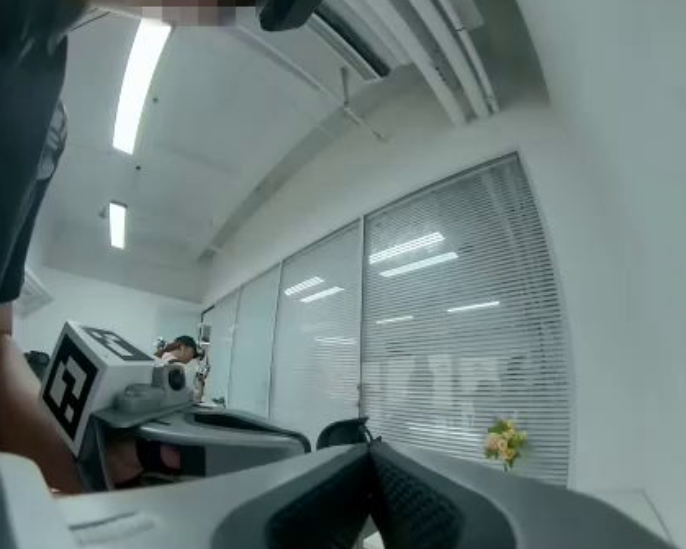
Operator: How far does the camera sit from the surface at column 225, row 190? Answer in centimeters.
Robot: 331.8 centimeters.
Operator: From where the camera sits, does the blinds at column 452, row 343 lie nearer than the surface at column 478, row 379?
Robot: No.
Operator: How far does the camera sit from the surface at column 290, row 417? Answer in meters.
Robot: 1.838 meters.
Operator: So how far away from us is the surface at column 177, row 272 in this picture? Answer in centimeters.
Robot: 494.6 centimeters.
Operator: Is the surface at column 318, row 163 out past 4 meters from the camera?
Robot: No.
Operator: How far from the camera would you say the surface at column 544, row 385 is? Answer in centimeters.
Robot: 73.4 centimeters.
